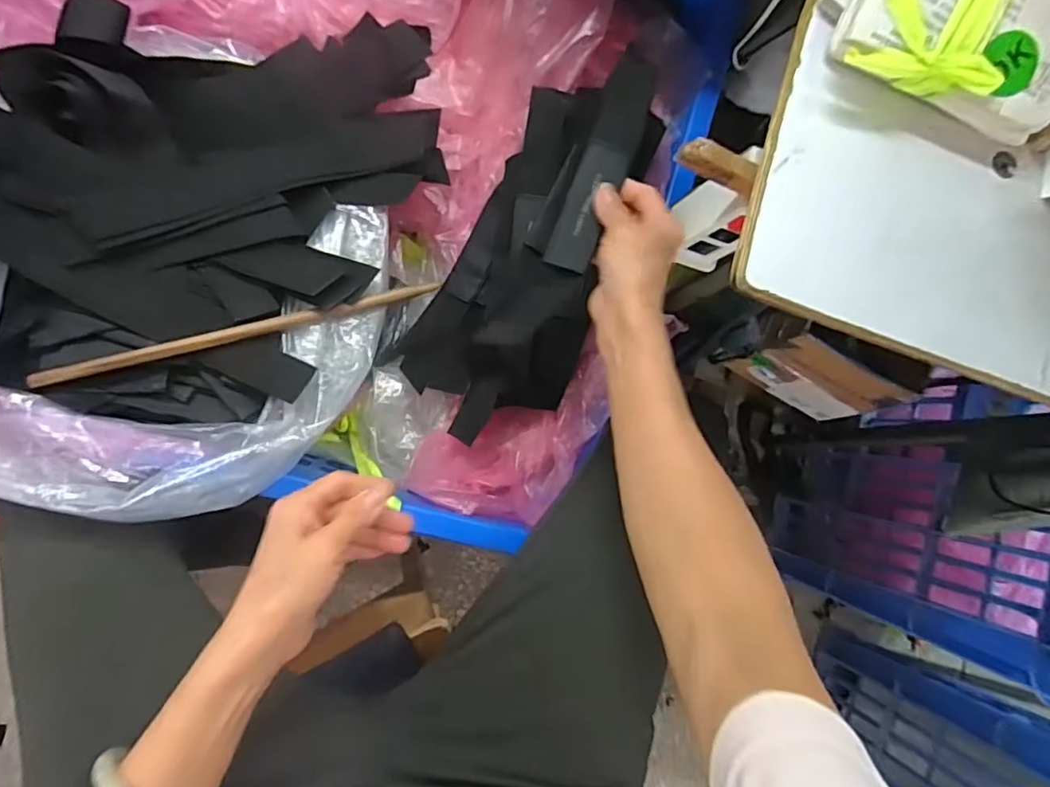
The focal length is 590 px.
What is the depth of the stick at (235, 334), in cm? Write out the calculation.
Edge pixels: (27, 383), (438, 287)
Physical span ≈ 37.5 cm
Span in pixels = sqrt((438 - 27)^2 + (383 - 287)^2) = 422 px
Distance = focal length * physical span / span in pixels = 590 * 37.5 / 422 = 52.4 cm
